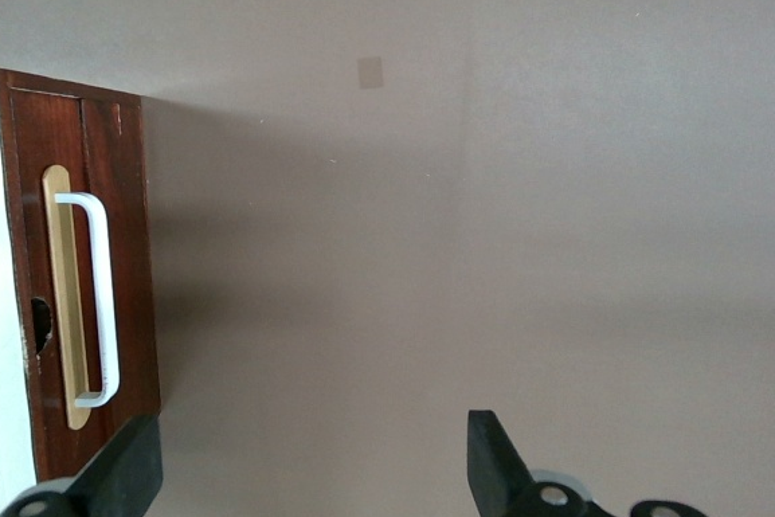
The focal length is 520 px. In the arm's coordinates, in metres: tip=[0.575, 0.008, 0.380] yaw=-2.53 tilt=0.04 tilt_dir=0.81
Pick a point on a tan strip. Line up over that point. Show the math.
Tan strip: at (63, 297)
Going straight down, the gripper lands at: (349, 216)
Offset right in the image: about -0.211 m
Offset up in the image: about -0.036 m
Image right, in the arm's axes = (cos(yaw), sin(yaw)) = (cos(-2.53), sin(-2.53)) = (-0.819, -0.574)
Image up, in the arm's axes = (-sin(yaw), cos(yaw)) = (0.574, -0.819)
Move = offset right * image right + offset up * image up = -0.211 * (-0.819, -0.574) + (-0.036) * (0.574, -0.819) = (0.152, 0.151) m
New position = tip + move = (0.575, 0.008) + (0.152, 0.151) = (0.727, 0.159) m
Distance to move = sqrt(0.152^2 + 0.151^2) = 0.214 m
Lined up to begin with (within 0.02 m)? 0.214 >= 0.02, so no
